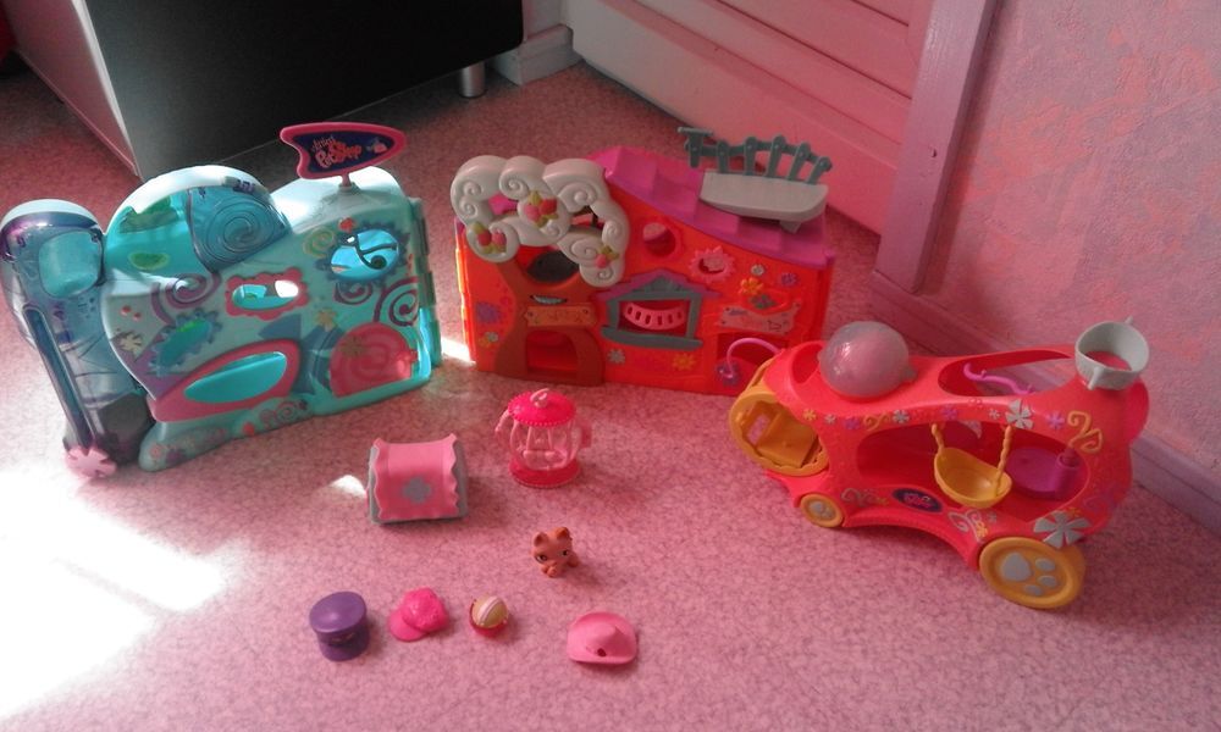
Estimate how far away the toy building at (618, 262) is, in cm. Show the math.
Endpoints: (454, 260), (834, 260)
Physical size ≈ 33.7 cm
Apparent size = 834 - 454 = 380 px
Focal length ≈ 1020 px
Distance = focal length * physical size / apparent size = 1020 * 33.7 / 380 = 90.5 cm
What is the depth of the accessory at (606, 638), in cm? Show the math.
Endpoints: (566, 638), (638, 638)
Physical size ≈ 5.2 cm
Apparent size = 638 - 566 = 72 px
Distance = focal length * physical size / apparent size = 1020 * 5.2 / 72 = 73.7 cm
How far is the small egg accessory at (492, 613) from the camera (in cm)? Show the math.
Endpoints: (490, 595), (490, 637)
Physical size ≈ 3.1 cm
Apparent size = 637 - 595 = 42 px
Distance = focal length * physical size / apparent size = 1020 * 3.1 / 42 = 75.3 cm
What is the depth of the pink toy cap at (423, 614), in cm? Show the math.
Endpoints: (388, 625), (446, 605)
Physical size ≈ 4.5 cm
Apparent size = sqrt((446 - 388)^2 + (625 - 605)^2) = 61 px
Distance = focal length * physical size / apparent size = 1020 * 4.5 / 61 = 75.2 cm
